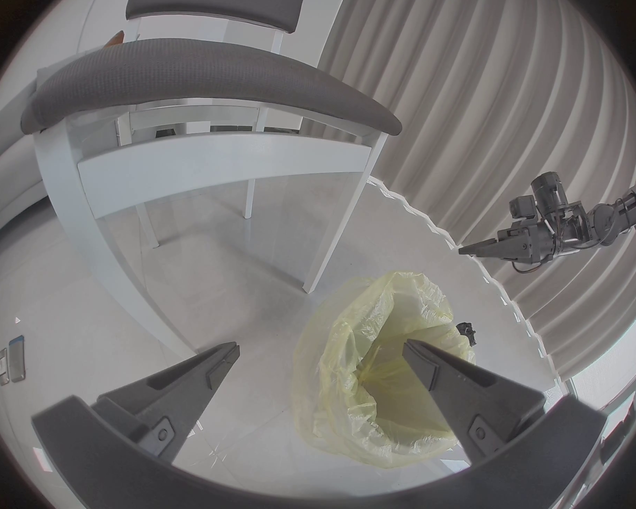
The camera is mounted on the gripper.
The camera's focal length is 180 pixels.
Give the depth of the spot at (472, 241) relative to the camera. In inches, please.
40.8 in
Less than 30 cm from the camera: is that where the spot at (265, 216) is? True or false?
False
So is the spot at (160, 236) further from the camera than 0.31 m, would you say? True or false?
True
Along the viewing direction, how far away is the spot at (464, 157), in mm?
895 mm
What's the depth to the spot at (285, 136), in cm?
13.7 cm
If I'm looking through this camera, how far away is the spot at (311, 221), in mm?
752 mm
